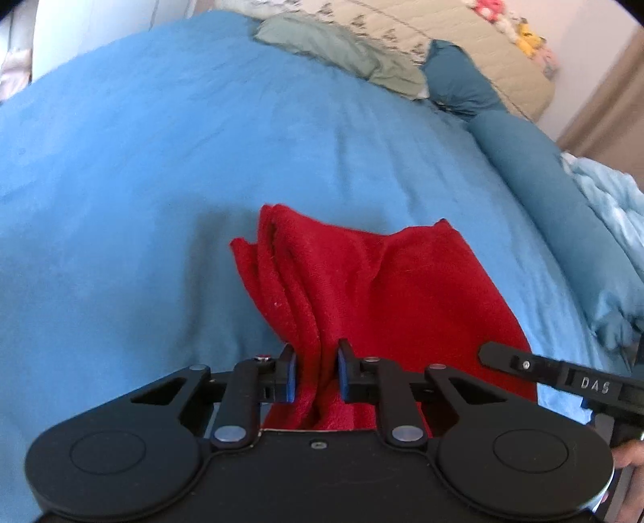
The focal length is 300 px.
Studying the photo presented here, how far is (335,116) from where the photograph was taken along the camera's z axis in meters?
0.51

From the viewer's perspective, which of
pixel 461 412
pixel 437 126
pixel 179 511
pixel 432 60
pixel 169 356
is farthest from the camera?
pixel 432 60

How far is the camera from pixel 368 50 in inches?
31.39

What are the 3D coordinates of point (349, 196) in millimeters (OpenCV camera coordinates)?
(35, -105, 358)

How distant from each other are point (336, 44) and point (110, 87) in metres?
0.80

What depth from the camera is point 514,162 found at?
0.74 m

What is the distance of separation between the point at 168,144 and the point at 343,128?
1.043 feet

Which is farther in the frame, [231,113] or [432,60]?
[432,60]

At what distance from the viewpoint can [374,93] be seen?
2.492 feet

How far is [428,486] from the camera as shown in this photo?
1.74 inches

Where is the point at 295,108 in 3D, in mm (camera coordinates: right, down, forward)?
(-45, -306, 461)

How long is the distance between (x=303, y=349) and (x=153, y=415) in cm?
8.6

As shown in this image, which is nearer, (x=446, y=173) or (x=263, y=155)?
(x=263, y=155)

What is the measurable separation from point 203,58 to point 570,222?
93.2cm

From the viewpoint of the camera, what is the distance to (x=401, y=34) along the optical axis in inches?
37.22

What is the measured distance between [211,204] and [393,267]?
17.3cm

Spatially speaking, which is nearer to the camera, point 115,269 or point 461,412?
point 461,412

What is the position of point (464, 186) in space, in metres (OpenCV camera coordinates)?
(0.308, -0.203, 0.564)

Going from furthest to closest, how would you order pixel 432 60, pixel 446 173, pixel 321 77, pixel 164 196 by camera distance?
pixel 432 60
pixel 321 77
pixel 446 173
pixel 164 196

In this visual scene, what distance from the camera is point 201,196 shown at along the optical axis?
10.18 inches

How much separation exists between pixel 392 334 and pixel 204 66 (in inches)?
23.15

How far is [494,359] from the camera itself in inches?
6.76

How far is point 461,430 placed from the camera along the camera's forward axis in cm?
5.8
